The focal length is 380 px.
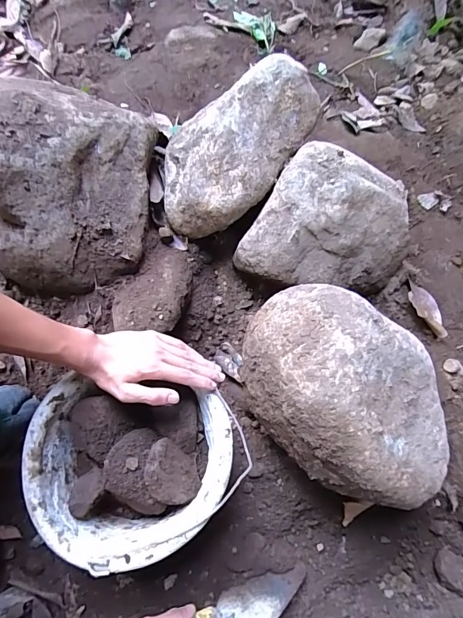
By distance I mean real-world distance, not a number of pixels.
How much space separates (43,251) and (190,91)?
18.93 inches

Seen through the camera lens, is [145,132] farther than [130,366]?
Yes

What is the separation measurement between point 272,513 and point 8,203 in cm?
58.7

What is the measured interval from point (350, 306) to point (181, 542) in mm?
321

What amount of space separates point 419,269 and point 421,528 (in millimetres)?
392

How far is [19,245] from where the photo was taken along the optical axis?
56.9 cm

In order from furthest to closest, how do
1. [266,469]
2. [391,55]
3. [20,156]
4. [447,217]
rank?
1. [391,55]
2. [447,217]
3. [266,469]
4. [20,156]

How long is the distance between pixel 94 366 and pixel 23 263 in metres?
0.248

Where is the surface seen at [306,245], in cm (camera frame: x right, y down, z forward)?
(10.7, -9.0, 54.6)

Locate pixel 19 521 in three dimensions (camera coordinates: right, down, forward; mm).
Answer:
(-301, 302, 541)

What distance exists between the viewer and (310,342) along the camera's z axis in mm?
419

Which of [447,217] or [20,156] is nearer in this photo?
[20,156]

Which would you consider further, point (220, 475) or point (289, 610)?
point (289, 610)

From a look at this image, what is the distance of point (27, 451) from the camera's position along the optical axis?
0.443 m

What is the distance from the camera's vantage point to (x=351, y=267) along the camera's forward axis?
0.558 meters

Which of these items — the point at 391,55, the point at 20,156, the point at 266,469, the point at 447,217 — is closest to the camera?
the point at 20,156

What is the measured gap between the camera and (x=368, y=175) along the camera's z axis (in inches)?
21.19

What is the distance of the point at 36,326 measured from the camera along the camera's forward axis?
403mm

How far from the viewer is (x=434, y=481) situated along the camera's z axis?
453 millimetres

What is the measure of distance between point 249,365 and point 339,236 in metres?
0.222

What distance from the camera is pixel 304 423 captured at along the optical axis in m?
0.422

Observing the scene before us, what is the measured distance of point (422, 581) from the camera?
53.6cm

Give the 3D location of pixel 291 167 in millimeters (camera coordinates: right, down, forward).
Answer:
(85, -200, 538)
